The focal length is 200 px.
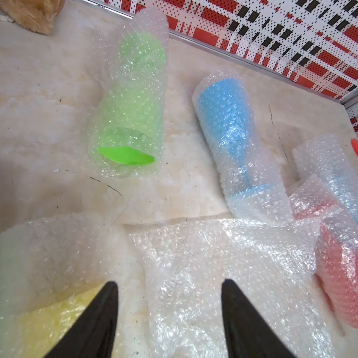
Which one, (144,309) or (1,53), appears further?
(1,53)

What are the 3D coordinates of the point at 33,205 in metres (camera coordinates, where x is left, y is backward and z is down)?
(0.168, -0.223, 0.028)

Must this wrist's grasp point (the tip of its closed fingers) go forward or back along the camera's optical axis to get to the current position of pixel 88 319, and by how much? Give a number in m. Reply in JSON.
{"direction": "back", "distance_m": 0.027}

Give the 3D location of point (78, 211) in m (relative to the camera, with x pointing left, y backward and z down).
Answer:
(0.124, -0.240, 0.037)

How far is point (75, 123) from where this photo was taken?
0.275 meters

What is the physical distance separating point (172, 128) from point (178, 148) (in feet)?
0.119

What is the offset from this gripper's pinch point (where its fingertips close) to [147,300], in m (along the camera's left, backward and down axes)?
(0.033, -0.143, 0.085)

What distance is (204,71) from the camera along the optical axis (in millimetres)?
440

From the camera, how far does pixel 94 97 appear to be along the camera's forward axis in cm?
30.2

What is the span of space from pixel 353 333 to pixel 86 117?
0.530 metres

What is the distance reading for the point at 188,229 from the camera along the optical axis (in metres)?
0.293

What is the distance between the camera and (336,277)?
1.081 feet

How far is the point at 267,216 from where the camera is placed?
0.965ft

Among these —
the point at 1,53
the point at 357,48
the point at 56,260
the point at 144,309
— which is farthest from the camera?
the point at 357,48

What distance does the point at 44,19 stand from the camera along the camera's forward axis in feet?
0.901

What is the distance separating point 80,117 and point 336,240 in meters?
0.427

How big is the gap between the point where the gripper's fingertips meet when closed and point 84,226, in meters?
0.100

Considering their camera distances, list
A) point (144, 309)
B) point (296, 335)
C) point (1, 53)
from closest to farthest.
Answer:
point (144, 309)
point (1, 53)
point (296, 335)

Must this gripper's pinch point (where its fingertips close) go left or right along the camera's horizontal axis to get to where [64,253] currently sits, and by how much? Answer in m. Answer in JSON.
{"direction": "left", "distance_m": 0.082}

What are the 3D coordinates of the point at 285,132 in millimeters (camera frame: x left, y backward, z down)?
(-247, -484, -103)

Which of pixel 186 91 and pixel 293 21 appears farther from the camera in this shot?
pixel 293 21

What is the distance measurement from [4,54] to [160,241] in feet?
1.064

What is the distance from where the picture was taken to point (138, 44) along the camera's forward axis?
0.271m

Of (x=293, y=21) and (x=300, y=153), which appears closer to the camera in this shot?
(x=300, y=153)

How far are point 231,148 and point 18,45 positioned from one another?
0.347 metres

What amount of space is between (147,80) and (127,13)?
281 millimetres

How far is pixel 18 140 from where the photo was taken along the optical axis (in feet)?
0.779
